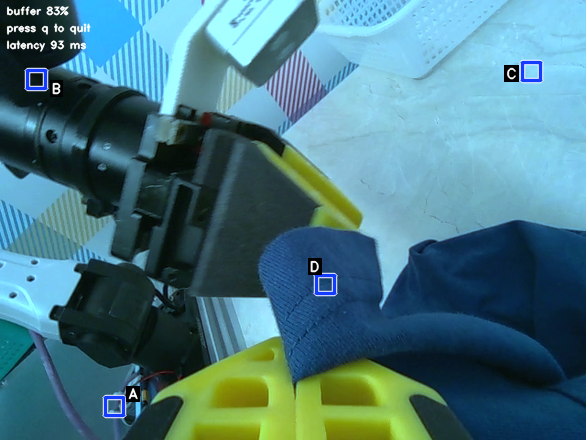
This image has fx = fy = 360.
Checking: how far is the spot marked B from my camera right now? 5.7 inches
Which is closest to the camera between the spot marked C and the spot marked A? the spot marked C
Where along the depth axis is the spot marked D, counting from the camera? 3.3 inches
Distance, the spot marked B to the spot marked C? 16.9 inches
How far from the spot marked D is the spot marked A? 18.2 inches
